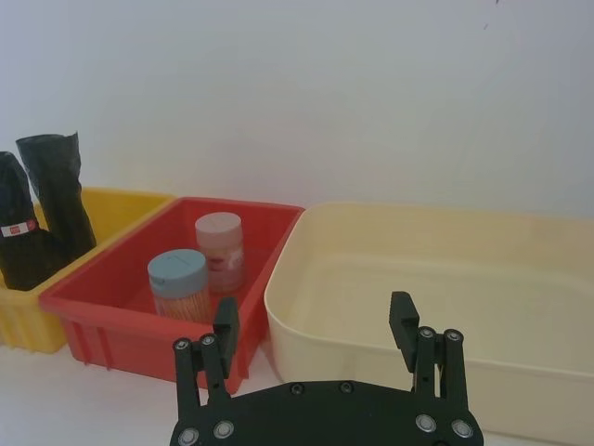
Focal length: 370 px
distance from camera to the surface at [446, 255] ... 0.46 meters.
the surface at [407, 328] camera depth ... 0.15 meters.
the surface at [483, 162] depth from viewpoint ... 0.47 meters.
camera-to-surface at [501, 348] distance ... 0.34 meters.
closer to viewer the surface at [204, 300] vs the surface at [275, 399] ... The surface at [275, 399].
